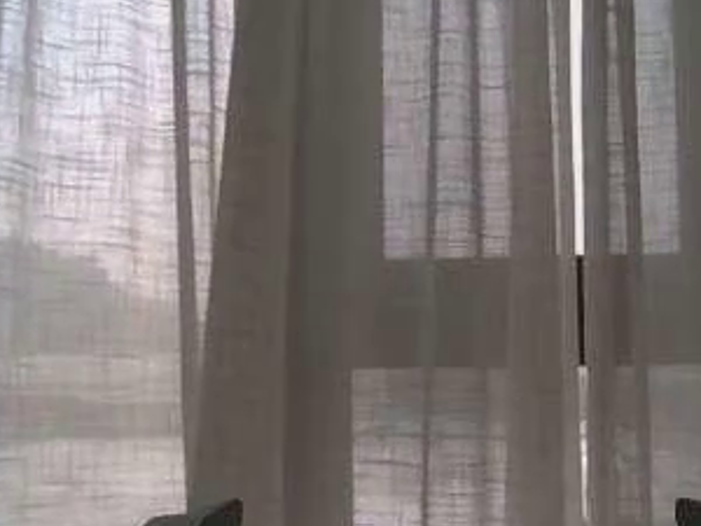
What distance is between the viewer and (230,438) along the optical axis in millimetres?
5654

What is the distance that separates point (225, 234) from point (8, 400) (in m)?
2.008

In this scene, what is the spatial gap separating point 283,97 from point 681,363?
295.4 cm

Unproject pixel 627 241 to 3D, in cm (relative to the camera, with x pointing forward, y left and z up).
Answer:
(536.5, -164.3, 12.3)

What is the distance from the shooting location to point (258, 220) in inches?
228.18

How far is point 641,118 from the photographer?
17.946ft

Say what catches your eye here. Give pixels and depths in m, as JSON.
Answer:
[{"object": "thin bright slit", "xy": [578, 197], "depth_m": 5.502}]

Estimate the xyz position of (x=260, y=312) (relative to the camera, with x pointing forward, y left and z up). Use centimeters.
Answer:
(572.3, 54.6, -30.7)

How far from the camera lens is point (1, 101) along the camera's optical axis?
666.4 cm

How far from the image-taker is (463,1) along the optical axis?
18.938 ft

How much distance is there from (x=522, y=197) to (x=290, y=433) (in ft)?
6.697

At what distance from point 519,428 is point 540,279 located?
89.0cm

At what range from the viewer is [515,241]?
5.475 meters

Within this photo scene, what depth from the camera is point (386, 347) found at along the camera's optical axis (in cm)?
569.2

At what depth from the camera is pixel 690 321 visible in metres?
5.154
